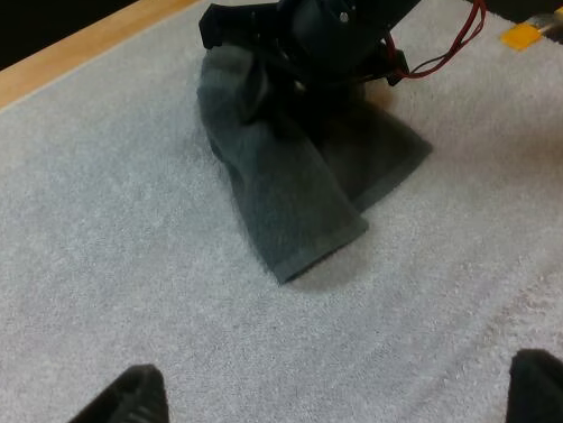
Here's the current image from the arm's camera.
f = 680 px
Guess how far point x=246, y=209 is from the lens.
(A) 1124 millimeters (B) 512 millimeters
B

Assess if point x=135, y=358 is at a larger distance from the camera than point x=338, y=158.
(A) Yes (B) No
B

camera to point x=140, y=144 distance pls
(A) 273 millimeters (B) 576 millimeters
B

